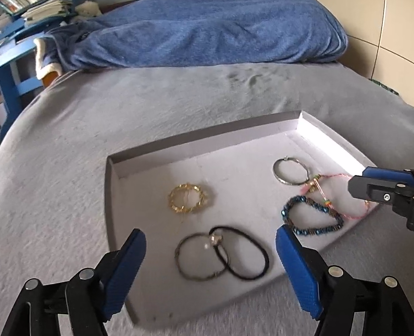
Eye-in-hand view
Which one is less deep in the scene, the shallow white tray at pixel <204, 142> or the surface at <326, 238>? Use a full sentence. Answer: Of the shallow white tray at pixel <204, 142> and the surface at <326, 238>, the one in front from the camera's view is the surface at <326, 238>.
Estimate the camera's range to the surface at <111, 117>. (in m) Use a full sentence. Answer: The surface at <111, 117> has a depth from the camera of 0.379 metres.
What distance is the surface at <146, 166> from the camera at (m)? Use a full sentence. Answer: The camera is separated from the surface at <146, 166> by 0.254 metres.
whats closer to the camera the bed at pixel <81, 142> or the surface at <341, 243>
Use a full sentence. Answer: Of the bed at pixel <81, 142> and the surface at <341, 243>, the shallower in depth is the surface at <341, 243>.
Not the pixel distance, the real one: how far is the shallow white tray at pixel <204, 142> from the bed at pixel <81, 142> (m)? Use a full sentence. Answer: The straight-line distance between the shallow white tray at pixel <204, 142> and the bed at pixel <81, 142> is 0.219 metres.
